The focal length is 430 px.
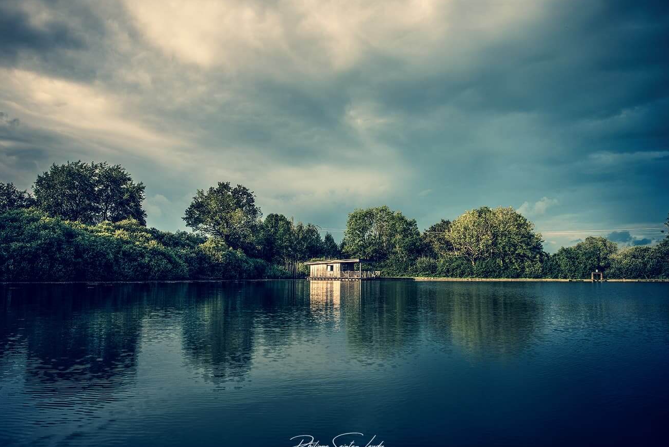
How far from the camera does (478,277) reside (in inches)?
3115

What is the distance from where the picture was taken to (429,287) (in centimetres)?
5817

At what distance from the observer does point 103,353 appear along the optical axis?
16466 mm

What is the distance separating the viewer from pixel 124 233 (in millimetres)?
62724

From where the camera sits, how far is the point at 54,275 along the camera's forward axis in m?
51.3

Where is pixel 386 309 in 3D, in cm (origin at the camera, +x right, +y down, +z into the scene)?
(392, 647, 3255)

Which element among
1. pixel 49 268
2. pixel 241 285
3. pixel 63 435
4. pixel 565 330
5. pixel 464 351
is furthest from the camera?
pixel 241 285

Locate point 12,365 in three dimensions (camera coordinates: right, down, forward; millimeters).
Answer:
(-10697, 4728, 14451)

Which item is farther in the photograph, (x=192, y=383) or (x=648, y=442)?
(x=192, y=383)

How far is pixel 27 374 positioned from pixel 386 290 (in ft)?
144

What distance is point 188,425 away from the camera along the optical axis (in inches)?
393

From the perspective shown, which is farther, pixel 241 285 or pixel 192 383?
pixel 241 285

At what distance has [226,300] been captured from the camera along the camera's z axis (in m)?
38.0

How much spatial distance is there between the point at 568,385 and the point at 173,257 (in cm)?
6011

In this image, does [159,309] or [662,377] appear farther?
[159,309]

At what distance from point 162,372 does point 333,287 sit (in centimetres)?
4817

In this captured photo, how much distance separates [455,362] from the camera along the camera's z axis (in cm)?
1607

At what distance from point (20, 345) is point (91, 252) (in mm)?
40681

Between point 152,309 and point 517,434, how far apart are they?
87.5 feet

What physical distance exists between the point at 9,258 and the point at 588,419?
184ft

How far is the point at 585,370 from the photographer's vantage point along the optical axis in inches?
599

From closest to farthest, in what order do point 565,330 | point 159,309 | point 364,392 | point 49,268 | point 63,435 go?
point 63,435 → point 364,392 → point 565,330 → point 159,309 → point 49,268

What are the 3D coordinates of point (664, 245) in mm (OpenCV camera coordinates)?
(55048, 3692, 71917)
